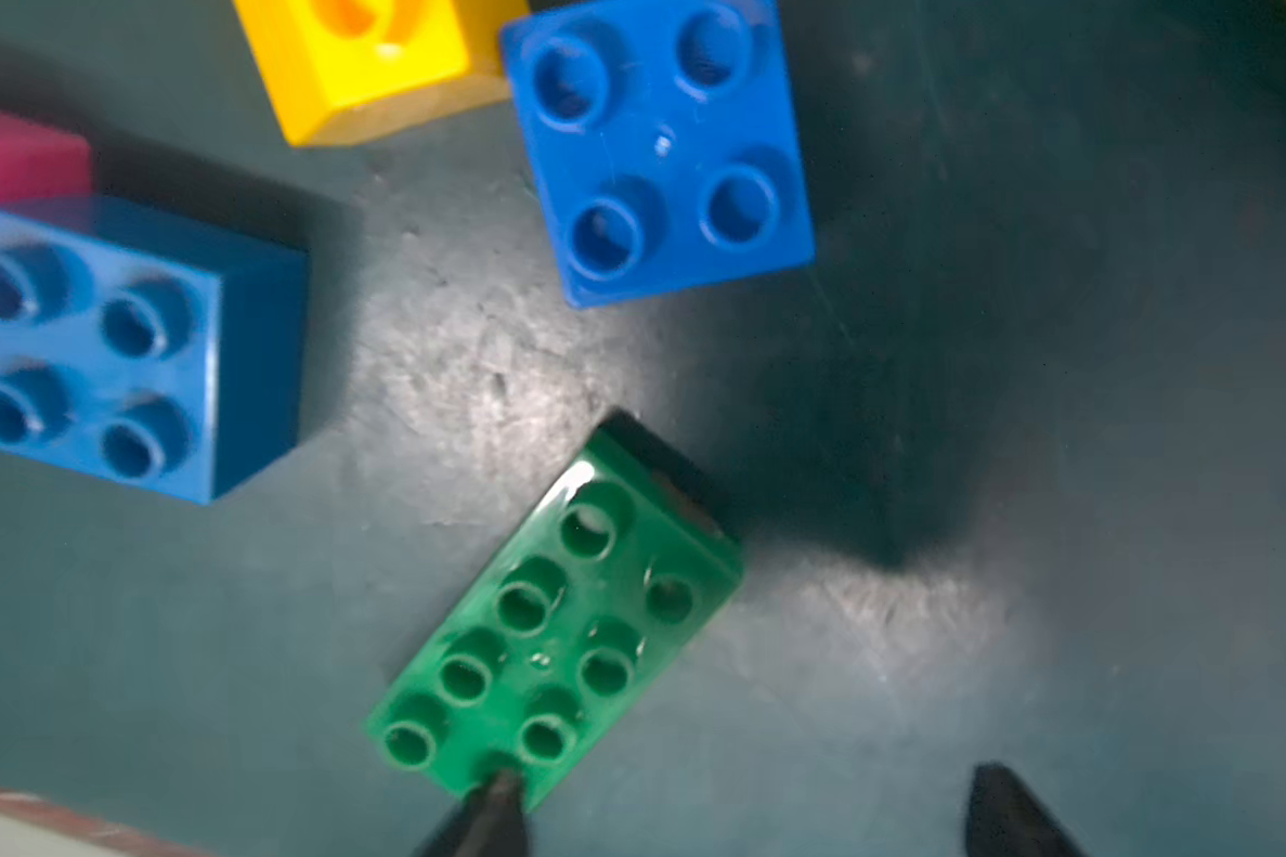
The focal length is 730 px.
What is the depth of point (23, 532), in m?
0.127
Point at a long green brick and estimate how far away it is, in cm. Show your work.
Pixel: (557, 635)
Edges: (443, 788), (696, 471)
Size in the image = √((696 - 443)² + (788 - 471)²) = 406 px
Actual size ≈ 6.6 cm
Depth = focal length · actual size / size in the image = 730 · 6.6 / 406 = 11.9 cm
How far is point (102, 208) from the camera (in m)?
0.102
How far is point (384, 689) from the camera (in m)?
0.133
